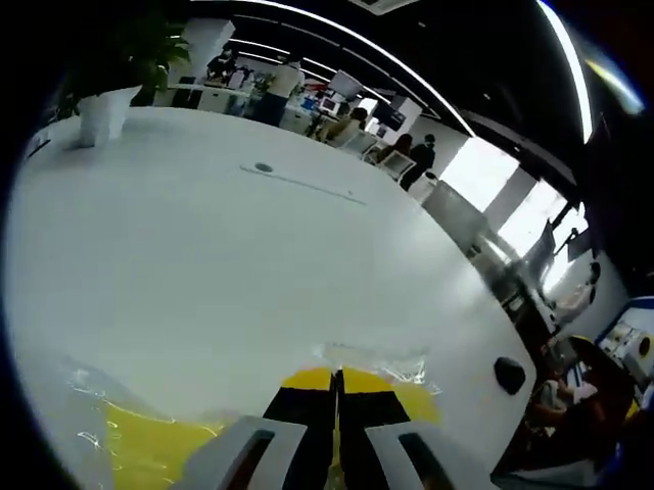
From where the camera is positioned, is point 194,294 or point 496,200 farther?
point 496,200

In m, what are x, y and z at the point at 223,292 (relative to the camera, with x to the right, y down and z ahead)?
(-0.098, 0.022, 0.166)

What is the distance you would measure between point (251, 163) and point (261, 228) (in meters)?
0.216

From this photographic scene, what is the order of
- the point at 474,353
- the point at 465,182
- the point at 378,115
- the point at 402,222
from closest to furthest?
the point at 474,353 < the point at 402,222 < the point at 378,115 < the point at 465,182

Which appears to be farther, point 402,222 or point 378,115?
point 378,115

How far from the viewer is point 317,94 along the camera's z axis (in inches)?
216.82

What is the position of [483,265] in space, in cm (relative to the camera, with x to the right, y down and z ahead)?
(140.3, -0.5, 174.2)

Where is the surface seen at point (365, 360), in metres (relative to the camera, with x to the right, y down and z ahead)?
(0.026, 0.088, 0.187)

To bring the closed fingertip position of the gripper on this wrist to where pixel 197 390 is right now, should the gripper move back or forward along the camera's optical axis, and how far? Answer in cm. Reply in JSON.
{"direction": "back", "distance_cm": 2.3}

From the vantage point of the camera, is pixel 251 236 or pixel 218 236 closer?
pixel 218 236

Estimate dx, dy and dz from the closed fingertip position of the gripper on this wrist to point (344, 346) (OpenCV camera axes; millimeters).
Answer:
(9, 23, 65)

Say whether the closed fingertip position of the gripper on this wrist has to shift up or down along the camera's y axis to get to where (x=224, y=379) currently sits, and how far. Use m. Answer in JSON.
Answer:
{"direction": "down", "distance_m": 0.026}

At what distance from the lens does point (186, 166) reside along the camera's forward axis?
264 mm

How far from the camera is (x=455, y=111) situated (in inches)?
129.52

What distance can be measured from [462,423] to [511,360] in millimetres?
217

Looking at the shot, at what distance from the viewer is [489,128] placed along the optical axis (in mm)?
2970

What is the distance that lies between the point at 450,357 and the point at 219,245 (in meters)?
0.313

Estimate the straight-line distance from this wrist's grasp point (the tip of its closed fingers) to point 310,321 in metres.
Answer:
0.071

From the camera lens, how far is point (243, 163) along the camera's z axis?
35.9 cm

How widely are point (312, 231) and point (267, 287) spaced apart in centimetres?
12.9

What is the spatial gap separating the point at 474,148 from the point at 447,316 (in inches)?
225.69

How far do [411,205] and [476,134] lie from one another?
211.05 inches

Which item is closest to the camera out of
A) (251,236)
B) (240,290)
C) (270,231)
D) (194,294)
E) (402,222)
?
(194,294)

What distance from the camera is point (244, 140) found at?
0.470m

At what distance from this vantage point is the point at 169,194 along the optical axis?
0.205 meters

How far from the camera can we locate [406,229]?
1.709 ft

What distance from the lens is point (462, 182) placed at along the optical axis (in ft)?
14.210
